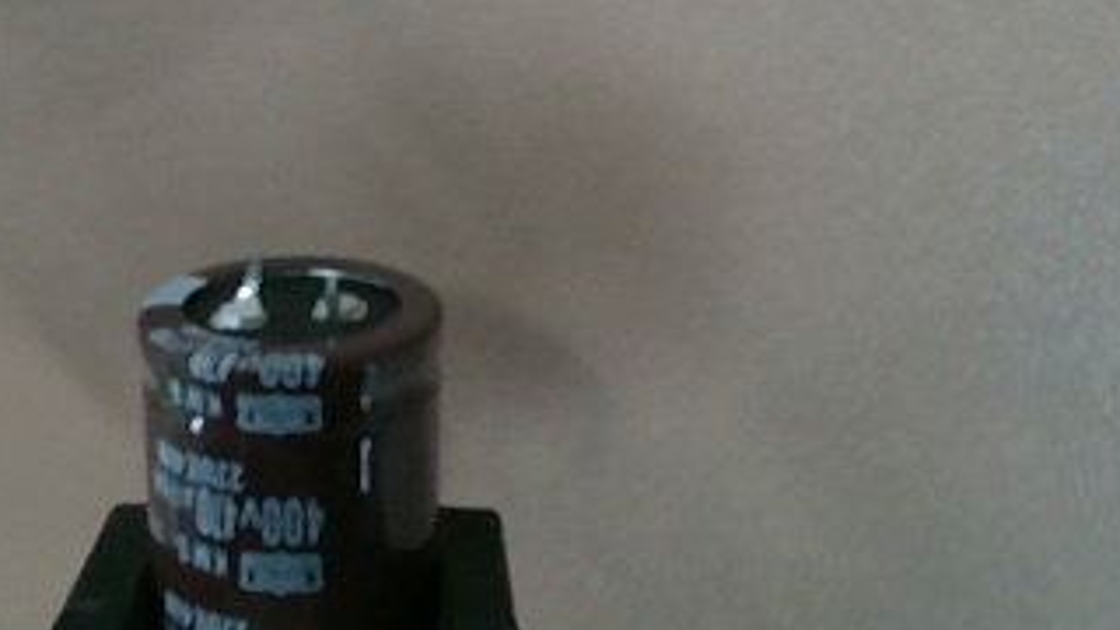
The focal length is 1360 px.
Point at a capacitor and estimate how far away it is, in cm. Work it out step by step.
Location: (292, 365)
Endpoints: (148, 521), (435, 521)
Apparent span = 435 - 148 = 287 px
Physical span ≈ 2.7 cm
Depth = focal length · physical span / apparent span = 1360 · 2.7 / 287 = 12.8 cm
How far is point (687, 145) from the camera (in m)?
0.165
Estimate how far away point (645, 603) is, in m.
0.178
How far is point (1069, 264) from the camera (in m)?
0.157
